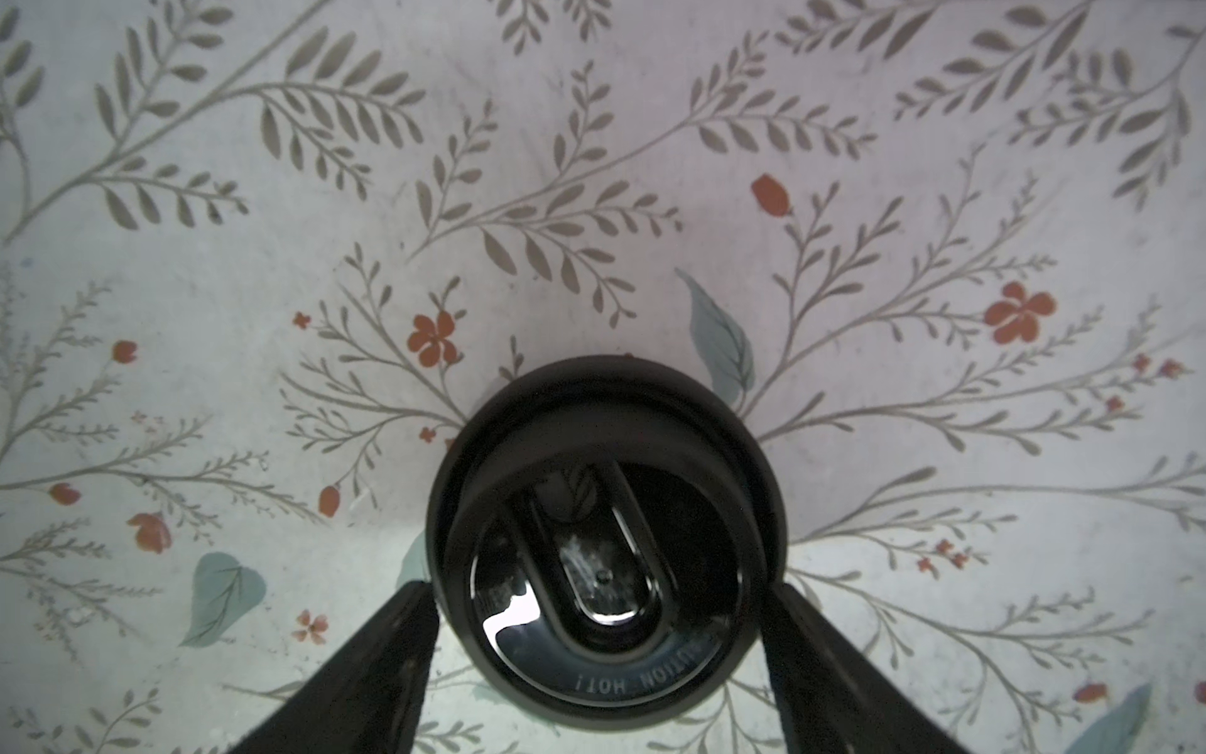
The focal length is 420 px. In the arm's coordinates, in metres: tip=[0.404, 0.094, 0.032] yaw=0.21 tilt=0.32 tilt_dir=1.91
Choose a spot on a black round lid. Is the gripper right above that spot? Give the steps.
Black round lid: pixel (607, 523)
Spot straight below the gripper: (600, 606)
Error right in the image ≈ 0.001 m
Error up in the image ≈ 0.020 m
Image right, in the arm's axes = (cos(yaw), sin(yaw)) = (cos(0.21), sin(0.21)) = (0.978, 0.208)
Image up, in the arm's axes = (-sin(yaw), cos(yaw)) = (-0.208, 0.978)
Move = error right * image right + error up * image up = 0.001 * (0.978, 0.208) + 0.020 * (-0.208, 0.978) = (-0.003, 0.020) m
Target = tip + move = (0.404, 0.094) + (-0.003, 0.020) = (0.401, 0.114) m
Length of the move = sqrt((-0.003)^2 + 0.020^2) = 0.02022 m
Lined up (within 0.02 m)? 0.02022 >= 0.02, so no
